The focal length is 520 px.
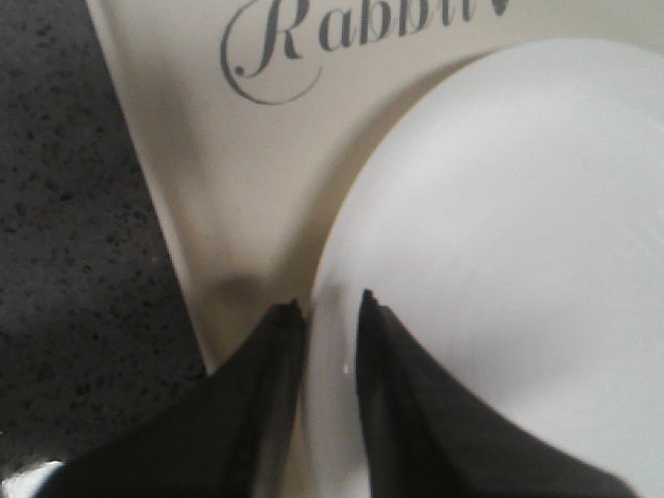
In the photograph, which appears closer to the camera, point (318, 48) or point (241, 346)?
point (241, 346)

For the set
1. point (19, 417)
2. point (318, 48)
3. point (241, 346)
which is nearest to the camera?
point (241, 346)

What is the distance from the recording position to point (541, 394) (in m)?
0.161

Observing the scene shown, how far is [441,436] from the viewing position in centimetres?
7.2

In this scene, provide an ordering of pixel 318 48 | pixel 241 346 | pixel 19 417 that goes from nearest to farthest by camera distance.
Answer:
pixel 241 346 → pixel 19 417 → pixel 318 48

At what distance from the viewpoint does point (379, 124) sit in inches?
5.99

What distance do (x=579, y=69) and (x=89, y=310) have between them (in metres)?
0.158

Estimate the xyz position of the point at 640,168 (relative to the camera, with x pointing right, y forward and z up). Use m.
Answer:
(0.105, 0.177, 0.028)

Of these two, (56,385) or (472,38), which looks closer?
(56,385)

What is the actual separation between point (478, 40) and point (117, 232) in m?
0.123

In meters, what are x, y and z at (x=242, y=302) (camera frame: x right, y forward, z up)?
(-0.024, 0.139, -0.014)

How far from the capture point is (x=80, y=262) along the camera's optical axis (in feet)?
0.434

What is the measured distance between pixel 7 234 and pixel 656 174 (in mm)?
198

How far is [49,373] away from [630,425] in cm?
16.9

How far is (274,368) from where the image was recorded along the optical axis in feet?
0.321

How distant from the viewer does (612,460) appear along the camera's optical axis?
16.5 centimetres

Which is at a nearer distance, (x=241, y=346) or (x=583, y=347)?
(x=241, y=346)

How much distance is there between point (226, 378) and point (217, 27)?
101 mm

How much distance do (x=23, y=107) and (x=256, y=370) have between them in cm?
9.5

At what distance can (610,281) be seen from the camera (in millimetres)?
171

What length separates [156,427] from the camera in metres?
0.073

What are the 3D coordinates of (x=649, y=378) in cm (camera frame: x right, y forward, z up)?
(10.2, 17.1, -4.2)

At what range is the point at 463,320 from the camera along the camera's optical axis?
0.156 m
